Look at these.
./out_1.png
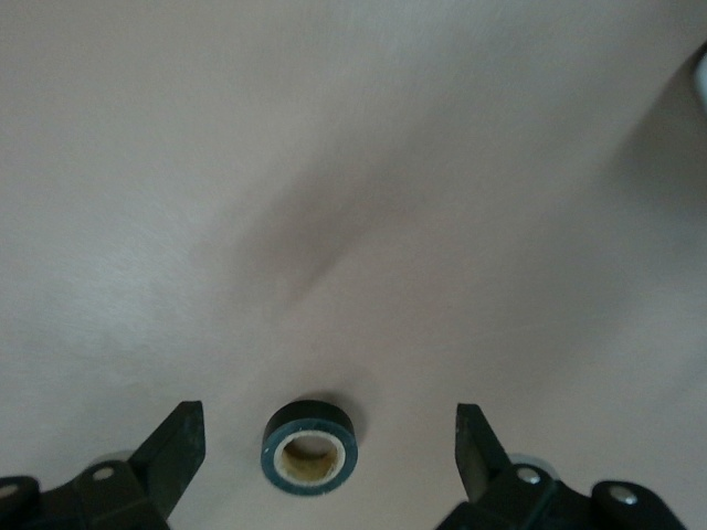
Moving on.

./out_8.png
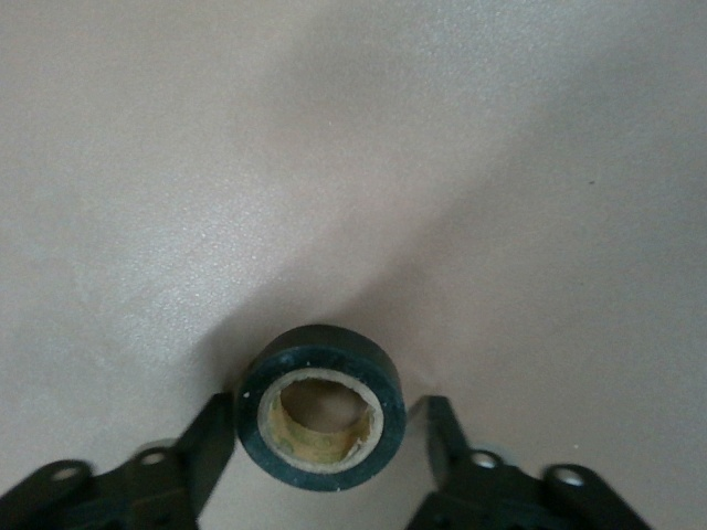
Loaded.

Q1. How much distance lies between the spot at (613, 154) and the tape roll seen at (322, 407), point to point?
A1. 12.5 centimeters.

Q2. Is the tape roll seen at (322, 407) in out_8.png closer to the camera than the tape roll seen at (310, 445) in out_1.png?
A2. Yes.

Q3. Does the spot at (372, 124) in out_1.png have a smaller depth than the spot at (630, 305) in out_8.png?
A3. No.

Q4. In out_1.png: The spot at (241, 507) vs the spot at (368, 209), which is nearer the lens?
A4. The spot at (368, 209).

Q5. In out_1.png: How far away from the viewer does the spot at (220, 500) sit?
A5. 25.2 centimeters.

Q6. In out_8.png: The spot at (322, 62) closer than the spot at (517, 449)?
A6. Yes.

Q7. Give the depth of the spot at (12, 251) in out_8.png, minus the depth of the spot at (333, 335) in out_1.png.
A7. -9.4 centimeters.

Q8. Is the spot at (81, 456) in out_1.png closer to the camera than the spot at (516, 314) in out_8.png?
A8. No.

